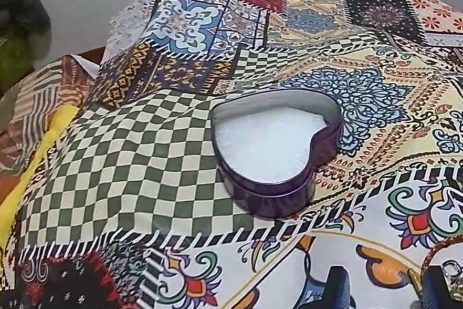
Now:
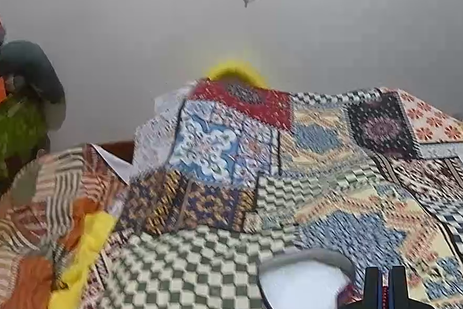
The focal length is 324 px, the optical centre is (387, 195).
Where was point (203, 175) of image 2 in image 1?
[176, 49]
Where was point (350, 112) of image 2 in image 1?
[349, 0]
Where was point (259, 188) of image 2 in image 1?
[239, 59]
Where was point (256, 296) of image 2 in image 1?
[211, 154]
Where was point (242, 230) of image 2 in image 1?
[211, 93]
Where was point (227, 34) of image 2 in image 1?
out of view
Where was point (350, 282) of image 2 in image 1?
[334, 130]
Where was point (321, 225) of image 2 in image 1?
[304, 78]
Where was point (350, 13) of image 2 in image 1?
out of view
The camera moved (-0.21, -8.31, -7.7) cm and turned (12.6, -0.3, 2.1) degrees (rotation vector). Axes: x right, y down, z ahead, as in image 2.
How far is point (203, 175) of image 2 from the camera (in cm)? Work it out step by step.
Same point in image 1: (176, 49)
Lens distortion: too large to triangulate
Estimated depth ≈ 46.8 cm
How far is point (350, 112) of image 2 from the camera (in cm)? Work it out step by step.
Same point in image 1: (349, 0)
Lens distortion: too large to triangulate
Estimated depth ≈ 81.3 cm
